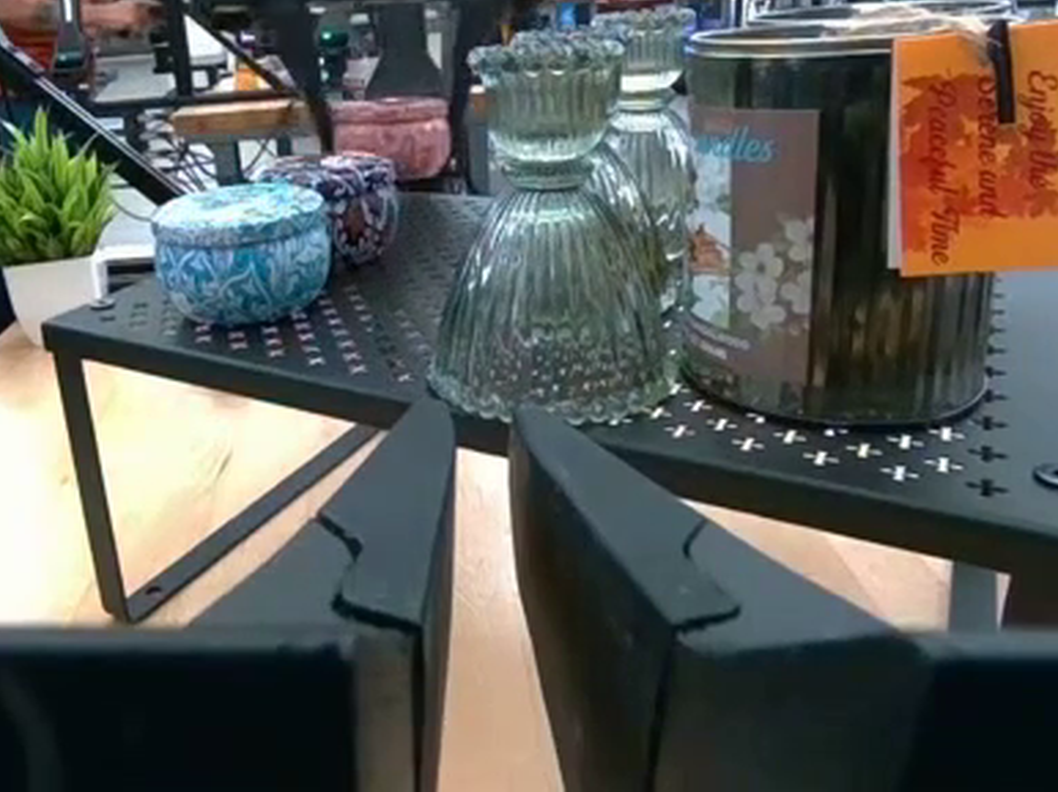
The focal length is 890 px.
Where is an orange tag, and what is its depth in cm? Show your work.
Location: (990, 179)
Edges: (986, 56), (986, 269)
Span in the image = 269 − 56 = 213 px
Actual span ≈ 4.4 cm
Distance = focal length × actual span ÷ span in the image = 890 × 4.4 ÷ 213 = 18.4 cm
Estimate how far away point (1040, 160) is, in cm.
17.9
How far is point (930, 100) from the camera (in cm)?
18.0
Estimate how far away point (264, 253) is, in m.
0.298
